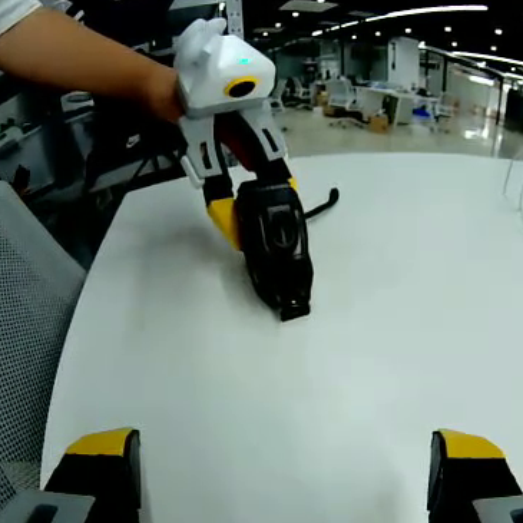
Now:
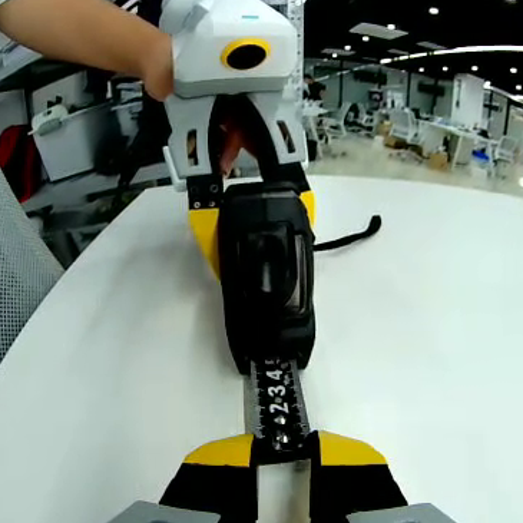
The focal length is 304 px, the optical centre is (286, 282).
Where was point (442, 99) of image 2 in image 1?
[377, 63]
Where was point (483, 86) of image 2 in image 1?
[418, 47]
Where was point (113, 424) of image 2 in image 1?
[192, 363]
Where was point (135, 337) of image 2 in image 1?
[181, 304]
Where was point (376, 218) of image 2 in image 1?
[334, 190]
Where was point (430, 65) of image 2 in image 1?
[362, 32]
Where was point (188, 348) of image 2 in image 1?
[226, 302]
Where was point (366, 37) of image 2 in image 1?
[296, 13]
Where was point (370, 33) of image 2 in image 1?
[300, 9]
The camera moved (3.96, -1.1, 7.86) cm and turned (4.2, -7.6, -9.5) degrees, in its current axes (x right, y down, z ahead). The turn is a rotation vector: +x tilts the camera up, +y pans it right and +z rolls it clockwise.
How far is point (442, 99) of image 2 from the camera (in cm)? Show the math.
Same point in image 1: (377, 63)
Lens distortion: too large to triangulate
Estimated depth ≈ 428.0 cm
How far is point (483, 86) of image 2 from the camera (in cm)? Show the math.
Same point in image 1: (418, 47)
Lens distortion: too large to triangulate
Estimated depth ≈ 363.6 cm
